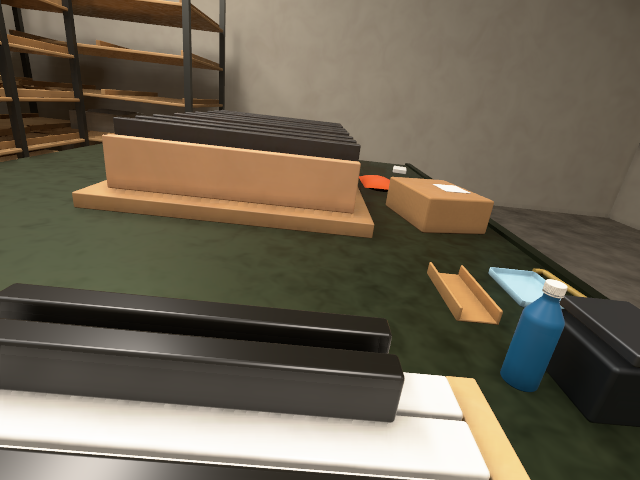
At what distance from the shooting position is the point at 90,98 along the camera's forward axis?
512.1 cm

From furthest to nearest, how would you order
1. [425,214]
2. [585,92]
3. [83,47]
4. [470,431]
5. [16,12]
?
[585,92]
[16,12]
[83,47]
[425,214]
[470,431]

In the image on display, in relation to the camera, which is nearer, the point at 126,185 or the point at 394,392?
the point at 394,392

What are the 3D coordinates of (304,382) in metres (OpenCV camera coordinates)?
(-0.015, 0.134, 0.332)

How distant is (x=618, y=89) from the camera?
504.9 centimetres

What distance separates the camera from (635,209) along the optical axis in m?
5.272

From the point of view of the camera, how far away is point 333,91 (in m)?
5.074

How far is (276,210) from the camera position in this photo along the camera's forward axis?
1133mm

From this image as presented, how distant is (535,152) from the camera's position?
5373 millimetres

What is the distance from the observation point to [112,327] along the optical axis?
389 millimetres

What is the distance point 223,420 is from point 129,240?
0.728 meters

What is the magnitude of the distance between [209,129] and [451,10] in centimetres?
493.7

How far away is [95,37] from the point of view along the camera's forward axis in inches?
190.48

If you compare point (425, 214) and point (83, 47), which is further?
point (83, 47)

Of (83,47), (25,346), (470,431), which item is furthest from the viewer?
(83,47)

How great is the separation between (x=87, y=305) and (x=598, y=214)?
23.574 feet

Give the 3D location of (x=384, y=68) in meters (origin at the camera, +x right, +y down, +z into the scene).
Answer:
(0.909, -2.417, 4.963)

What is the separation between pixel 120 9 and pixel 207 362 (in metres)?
4.607

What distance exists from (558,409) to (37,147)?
150.20 inches

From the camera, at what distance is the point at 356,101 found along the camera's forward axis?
5121 millimetres

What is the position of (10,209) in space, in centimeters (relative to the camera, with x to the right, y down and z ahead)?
(-90.2, -8.9, 102.7)

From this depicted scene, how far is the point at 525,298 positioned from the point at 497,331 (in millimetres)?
204

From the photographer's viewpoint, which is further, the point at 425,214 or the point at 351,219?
the point at 425,214
